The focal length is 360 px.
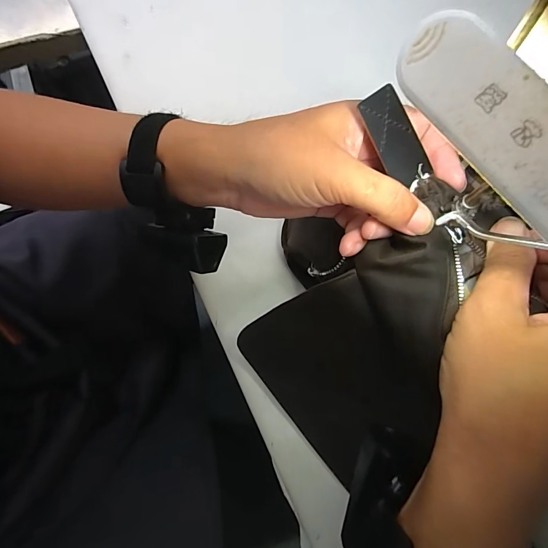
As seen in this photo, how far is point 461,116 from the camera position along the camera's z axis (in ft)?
0.323

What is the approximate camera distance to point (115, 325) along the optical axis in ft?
1.581

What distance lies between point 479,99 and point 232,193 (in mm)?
152

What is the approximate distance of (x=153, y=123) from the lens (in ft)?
0.757

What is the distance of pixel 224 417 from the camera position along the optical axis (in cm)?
52.6

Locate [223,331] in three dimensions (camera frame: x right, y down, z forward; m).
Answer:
(-0.045, 0.052, 0.330)

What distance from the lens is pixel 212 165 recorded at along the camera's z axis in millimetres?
211

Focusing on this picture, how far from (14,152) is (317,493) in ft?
1.162

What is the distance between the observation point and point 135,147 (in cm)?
23.1

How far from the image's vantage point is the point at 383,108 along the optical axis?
19.5 cm

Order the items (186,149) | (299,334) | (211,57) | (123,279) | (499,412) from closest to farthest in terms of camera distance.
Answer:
(499,412) → (186,149) → (299,334) → (211,57) → (123,279)

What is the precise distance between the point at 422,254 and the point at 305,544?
314 mm

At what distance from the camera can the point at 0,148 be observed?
26.9cm

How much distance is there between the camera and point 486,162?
9.9 centimetres

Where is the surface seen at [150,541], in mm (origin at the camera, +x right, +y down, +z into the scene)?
(-143, 307, 420)

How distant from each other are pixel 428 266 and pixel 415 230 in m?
0.022

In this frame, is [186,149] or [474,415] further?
[186,149]

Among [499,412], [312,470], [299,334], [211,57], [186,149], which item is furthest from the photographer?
[211,57]

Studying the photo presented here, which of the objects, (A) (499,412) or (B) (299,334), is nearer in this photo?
(A) (499,412)

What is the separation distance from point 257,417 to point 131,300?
10.41 inches

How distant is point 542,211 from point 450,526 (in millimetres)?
120

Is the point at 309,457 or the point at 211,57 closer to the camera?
the point at 309,457

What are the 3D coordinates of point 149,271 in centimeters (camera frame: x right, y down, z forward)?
(-16.9, -0.4, 49.4)
